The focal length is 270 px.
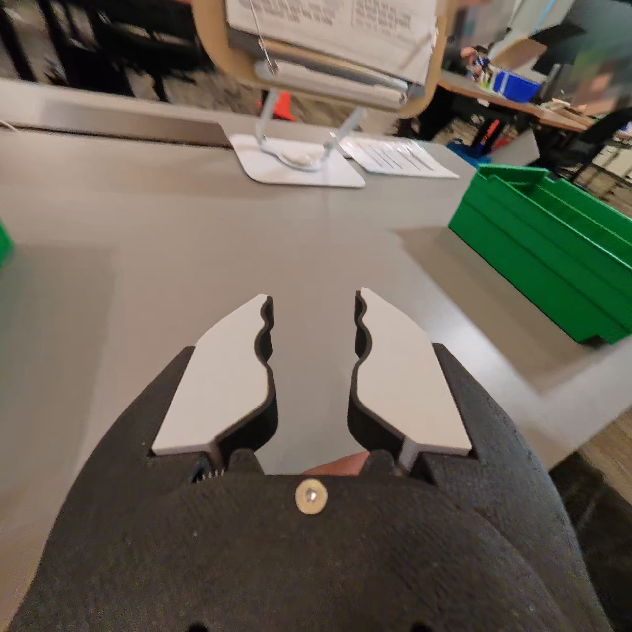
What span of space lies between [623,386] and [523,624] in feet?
1.469

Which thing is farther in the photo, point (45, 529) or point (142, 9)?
point (142, 9)

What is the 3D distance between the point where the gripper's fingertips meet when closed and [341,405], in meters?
0.117

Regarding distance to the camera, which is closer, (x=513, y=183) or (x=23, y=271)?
(x=23, y=271)

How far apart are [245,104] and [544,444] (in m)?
3.532

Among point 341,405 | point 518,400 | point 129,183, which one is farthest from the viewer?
point 129,183

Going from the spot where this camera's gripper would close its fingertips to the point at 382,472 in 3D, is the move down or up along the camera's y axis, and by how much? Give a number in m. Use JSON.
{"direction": "down", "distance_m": 0.043}

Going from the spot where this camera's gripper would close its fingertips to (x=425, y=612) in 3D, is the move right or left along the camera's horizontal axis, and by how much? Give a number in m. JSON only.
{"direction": "right", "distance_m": 0.017}

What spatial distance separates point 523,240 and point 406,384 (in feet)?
1.403

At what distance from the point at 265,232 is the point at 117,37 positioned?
194.6 cm

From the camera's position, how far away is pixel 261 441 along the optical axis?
7.5cm

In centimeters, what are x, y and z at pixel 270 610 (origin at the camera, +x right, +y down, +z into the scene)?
(-0.7, 4.2, 3.8)

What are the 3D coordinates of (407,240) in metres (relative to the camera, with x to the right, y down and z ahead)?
(0.144, -0.120, 0.419)

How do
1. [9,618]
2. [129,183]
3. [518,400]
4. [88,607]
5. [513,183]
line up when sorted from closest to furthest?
[88,607] → [9,618] → [518,400] → [129,183] → [513,183]

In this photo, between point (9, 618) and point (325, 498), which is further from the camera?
point (9, 618)

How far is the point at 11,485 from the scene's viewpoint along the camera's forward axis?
5.78 inches

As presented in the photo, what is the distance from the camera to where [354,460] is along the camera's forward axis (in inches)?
7.63

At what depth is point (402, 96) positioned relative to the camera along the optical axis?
1.234 ft

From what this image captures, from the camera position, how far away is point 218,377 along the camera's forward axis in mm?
80

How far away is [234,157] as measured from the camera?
0.451m

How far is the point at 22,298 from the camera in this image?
213 millimetres

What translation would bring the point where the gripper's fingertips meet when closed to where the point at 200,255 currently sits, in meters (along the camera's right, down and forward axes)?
(-0.125, -0.057, 0.146)

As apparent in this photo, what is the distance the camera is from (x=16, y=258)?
234mm

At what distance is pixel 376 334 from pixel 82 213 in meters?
0.352

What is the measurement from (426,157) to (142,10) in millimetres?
1453

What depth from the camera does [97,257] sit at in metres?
0.255

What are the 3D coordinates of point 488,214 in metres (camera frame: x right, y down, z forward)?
(0.269, -0.158, 0.412)
